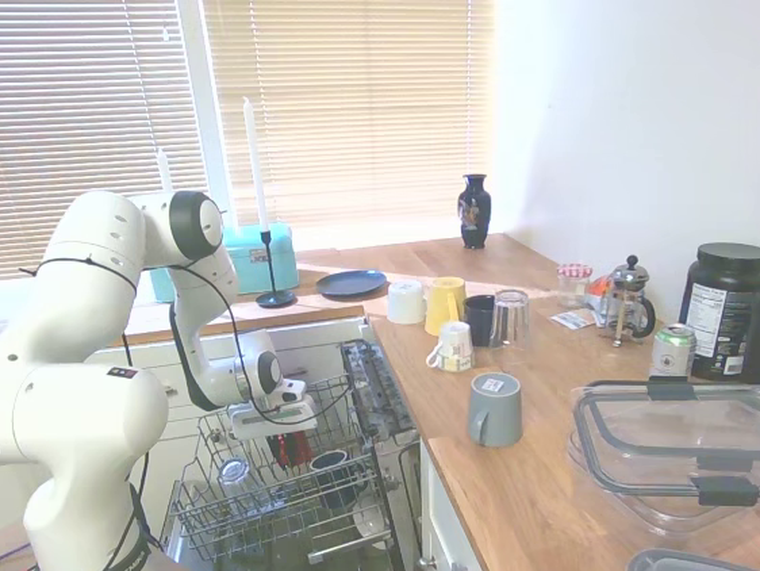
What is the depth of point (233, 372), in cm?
105.1
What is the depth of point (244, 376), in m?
1.051
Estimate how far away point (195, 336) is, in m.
0.975
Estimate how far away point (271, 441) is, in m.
1.231
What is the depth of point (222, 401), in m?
1.061
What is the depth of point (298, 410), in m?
1.194
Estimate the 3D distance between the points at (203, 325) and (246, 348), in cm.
14.9
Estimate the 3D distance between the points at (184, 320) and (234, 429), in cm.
36.6
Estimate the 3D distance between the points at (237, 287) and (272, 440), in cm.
44.9
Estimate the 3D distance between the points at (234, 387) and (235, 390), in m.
0.007
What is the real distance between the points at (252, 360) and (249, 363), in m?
0.008
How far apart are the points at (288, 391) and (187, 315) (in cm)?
31.0
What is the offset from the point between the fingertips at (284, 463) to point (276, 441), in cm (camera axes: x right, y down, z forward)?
-1.4, -5.7, -2.4
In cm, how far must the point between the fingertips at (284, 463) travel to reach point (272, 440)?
7.2
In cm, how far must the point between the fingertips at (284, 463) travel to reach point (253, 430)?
11.5
